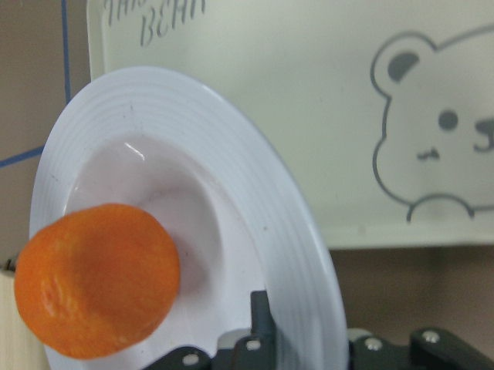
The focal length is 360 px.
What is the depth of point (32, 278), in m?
0.15
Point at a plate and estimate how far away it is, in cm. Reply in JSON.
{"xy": [147, 138], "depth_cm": 16.1}
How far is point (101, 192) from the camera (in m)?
0.20
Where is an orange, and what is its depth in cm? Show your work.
Pixel: (96, 281)
Edges: (69, 213), (125, 346)
Apparent size = √((125 - 69)² + (346 - 213)²) = 144 px
Physical size ≈ 6.5 cm
Depth = focal length × physical size / apparent size = 360 × 6.5 / 144 = 16.2 cm
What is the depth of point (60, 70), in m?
0.39
